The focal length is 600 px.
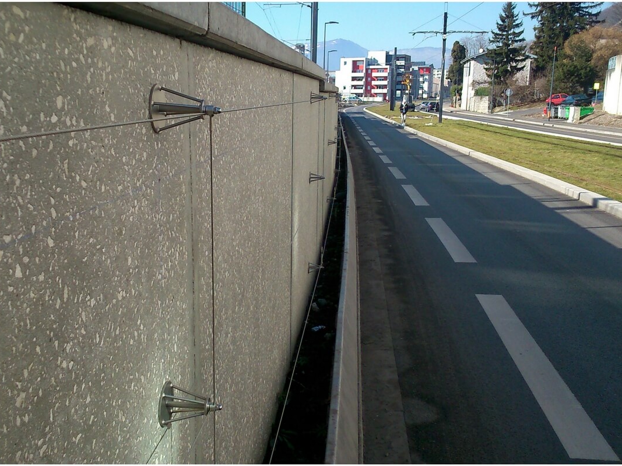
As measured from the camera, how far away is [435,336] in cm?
731

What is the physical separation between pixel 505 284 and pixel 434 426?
4.21m

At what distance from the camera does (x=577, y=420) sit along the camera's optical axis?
5467 millimetres

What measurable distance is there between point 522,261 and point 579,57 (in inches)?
2749

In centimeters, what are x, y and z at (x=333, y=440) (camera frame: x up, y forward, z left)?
(-145, 418, -15)

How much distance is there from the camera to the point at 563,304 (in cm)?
824

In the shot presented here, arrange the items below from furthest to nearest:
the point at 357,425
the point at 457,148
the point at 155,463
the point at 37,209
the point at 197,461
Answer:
the point at 457,148 → the point at 357,425 → the point at 197,461 → the point at 155,463 → the point at 37,209

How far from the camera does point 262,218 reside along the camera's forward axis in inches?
163

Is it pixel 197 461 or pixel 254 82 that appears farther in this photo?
pixel 254 82

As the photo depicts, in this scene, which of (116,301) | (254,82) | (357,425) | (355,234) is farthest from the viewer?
(355,234)

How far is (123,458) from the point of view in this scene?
178 centimetres

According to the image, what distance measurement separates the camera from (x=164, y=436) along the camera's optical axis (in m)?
2.14

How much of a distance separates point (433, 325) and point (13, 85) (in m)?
6.98

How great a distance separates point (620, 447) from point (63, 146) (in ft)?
17.1

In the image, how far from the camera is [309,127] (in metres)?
7.97

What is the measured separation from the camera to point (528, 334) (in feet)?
24.1

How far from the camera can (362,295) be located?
8882 millimetres

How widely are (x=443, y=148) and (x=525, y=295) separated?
71.6ft

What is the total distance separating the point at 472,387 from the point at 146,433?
15.7ft

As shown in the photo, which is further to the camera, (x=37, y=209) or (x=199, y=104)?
(x=199, y=104)

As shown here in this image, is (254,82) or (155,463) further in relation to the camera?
(254,82)

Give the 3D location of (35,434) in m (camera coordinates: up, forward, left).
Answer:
(-0.44, 1.30, 0.60)

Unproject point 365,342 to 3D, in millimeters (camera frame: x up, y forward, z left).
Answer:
(-1333, 7270, -657)
